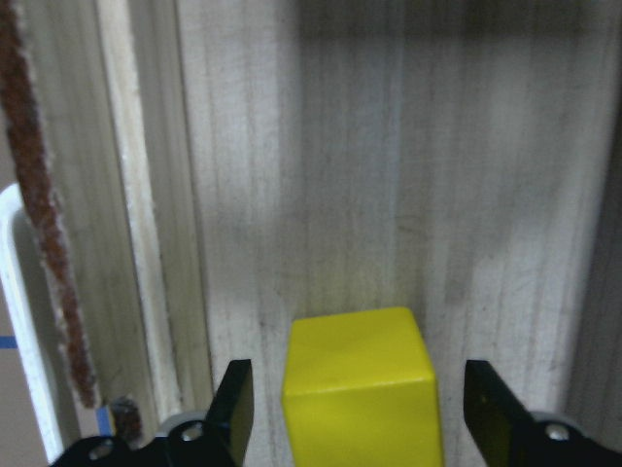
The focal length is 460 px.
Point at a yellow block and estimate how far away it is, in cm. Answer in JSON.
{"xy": [360, 401], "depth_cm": 13.6}
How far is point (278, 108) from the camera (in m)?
0.158
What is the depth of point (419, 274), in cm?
17.7
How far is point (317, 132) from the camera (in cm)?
16.1
